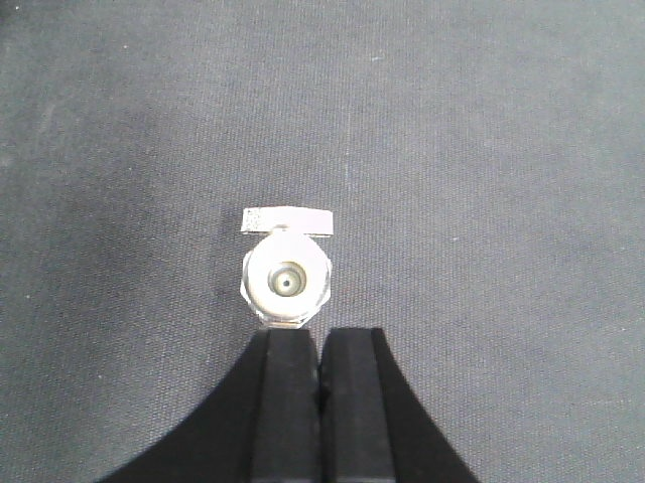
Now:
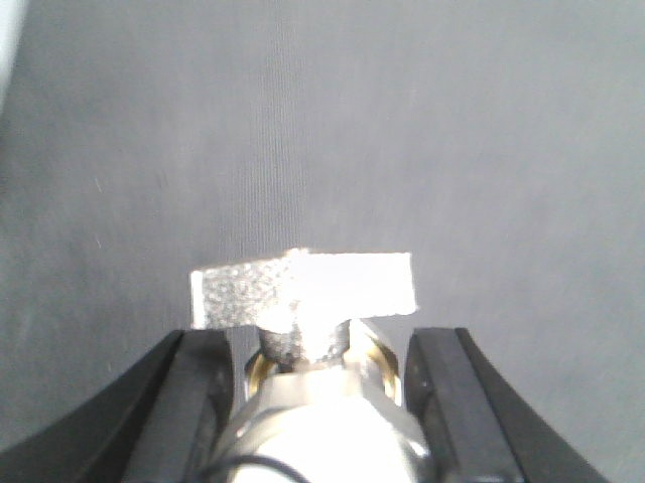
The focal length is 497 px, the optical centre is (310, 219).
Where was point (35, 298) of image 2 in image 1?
[57, 92]
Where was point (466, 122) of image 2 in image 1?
out of view
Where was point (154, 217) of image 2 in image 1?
[183, 28]
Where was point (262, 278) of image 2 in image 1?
moved
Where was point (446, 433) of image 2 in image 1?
on the gripper
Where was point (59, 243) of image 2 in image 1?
[84, 40]
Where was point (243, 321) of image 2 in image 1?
moved
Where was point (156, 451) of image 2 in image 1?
on the gripper
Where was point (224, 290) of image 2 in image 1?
moved
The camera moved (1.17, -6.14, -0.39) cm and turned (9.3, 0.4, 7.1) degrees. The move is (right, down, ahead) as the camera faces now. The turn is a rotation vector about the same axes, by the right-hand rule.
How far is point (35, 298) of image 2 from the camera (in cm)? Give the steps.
In image 1: (57, 92)
Lens distortion: small
Corrected for the turn = (57, 92) rotated by (-9.3, -0.4, -7.1) degrees = (50, 206)
Shift in y = 206 - 298 = -92 px
Pixels from centre = 206 - 219 = -13 px
Depth = (focal length · move down - pixels from centre · move ahead) / shift = (497 · (-6.14) - (-13) · (-0.39)) / (-92) = (-3051.58 - 5.07) / (-92) = -3056.65 / (-92) = 33.2 cm
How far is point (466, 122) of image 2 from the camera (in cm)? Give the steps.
In image 1: out of view, so can't triangulate
Depth ≈ 40.1 cm
